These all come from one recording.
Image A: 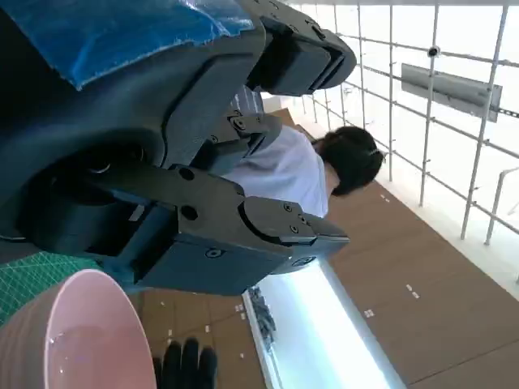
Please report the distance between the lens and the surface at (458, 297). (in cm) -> 193 centimeters.
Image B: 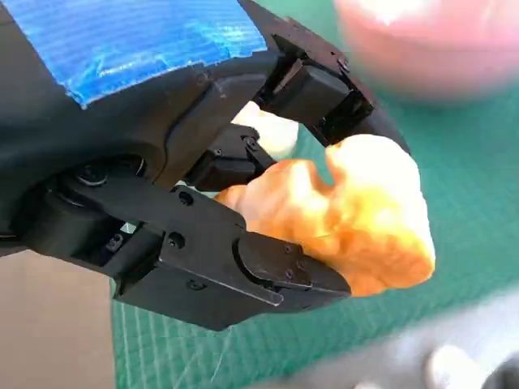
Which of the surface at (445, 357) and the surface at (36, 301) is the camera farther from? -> The surface at (36, 301).
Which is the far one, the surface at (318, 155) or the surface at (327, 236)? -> The surface at (318, 155).
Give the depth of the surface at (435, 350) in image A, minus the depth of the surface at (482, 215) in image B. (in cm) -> 151 centimeters.
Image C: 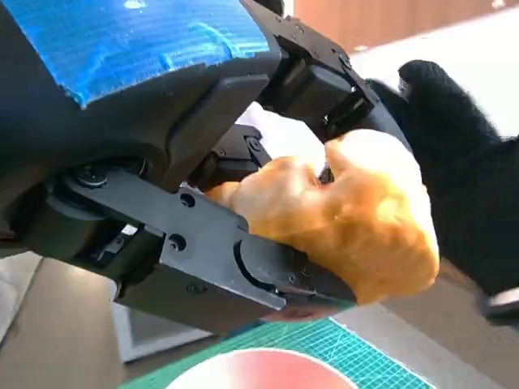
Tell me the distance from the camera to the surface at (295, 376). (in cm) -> 33 centimeters.
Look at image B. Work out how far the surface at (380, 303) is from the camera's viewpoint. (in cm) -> 20 centimeters.
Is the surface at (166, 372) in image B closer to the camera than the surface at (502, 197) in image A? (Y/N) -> Y.
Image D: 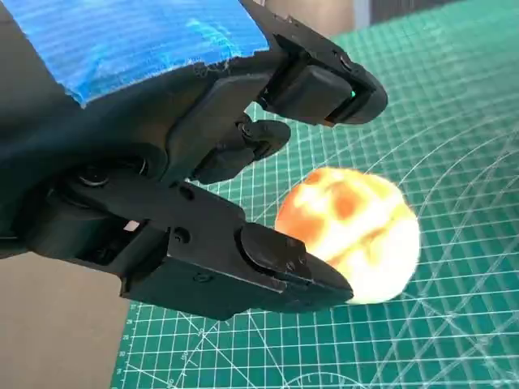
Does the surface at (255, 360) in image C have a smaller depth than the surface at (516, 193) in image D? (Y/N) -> N.
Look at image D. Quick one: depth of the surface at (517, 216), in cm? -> 18 centimeters.
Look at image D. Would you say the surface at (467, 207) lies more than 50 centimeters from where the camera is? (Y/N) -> N.
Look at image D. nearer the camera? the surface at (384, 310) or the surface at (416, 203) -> The surface at (384, 310).
